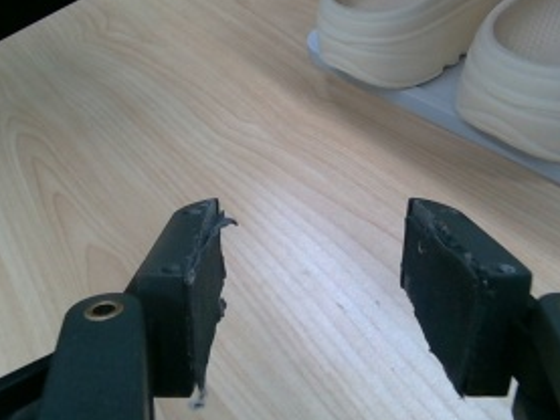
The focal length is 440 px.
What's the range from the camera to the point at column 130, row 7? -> 43.8 centimeters
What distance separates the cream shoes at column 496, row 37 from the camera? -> 21.0 centimeters
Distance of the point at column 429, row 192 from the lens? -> 23.8 centimeters
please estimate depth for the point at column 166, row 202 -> 26.9 centimeters
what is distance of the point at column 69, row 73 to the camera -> 38.2 centimeters
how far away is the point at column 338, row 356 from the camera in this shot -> 19.4 centimeters
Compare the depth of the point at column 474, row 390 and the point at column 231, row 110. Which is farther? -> the point at column 231, row 110
